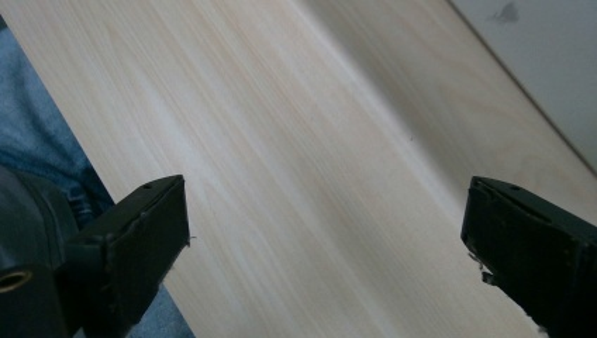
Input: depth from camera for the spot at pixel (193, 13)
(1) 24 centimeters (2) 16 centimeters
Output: 1
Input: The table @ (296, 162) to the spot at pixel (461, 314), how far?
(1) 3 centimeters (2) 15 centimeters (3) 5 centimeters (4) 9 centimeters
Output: 2
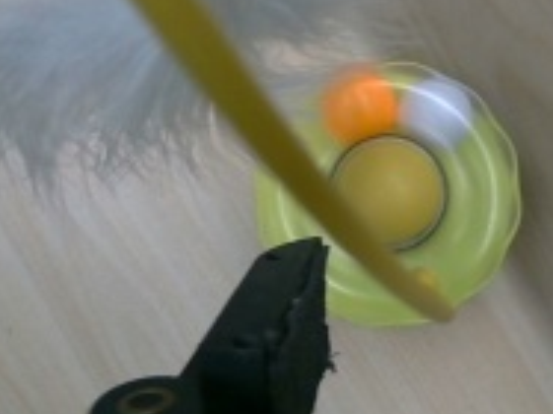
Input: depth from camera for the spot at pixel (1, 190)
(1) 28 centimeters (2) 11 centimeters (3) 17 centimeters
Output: 1
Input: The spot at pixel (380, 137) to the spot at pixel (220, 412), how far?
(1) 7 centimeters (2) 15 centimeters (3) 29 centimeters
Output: 2
